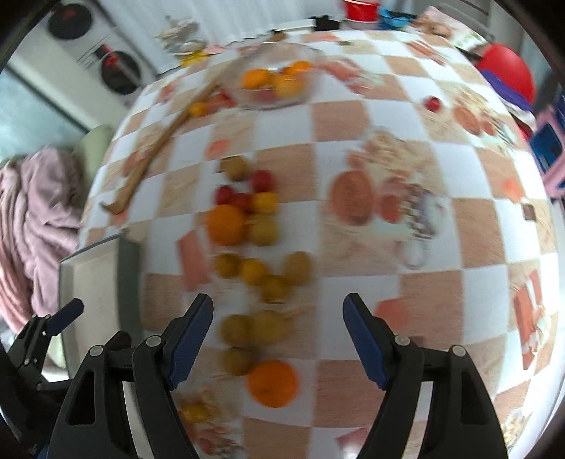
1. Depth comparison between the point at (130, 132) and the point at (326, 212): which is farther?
point at (130, 132)
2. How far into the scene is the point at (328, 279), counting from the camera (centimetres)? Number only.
16.6
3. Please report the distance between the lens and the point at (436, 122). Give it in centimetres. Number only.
17.1
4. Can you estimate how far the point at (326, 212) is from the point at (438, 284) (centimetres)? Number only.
11.5
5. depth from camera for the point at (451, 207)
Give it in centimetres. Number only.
14.9
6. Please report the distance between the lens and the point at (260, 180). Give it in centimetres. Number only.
18.6
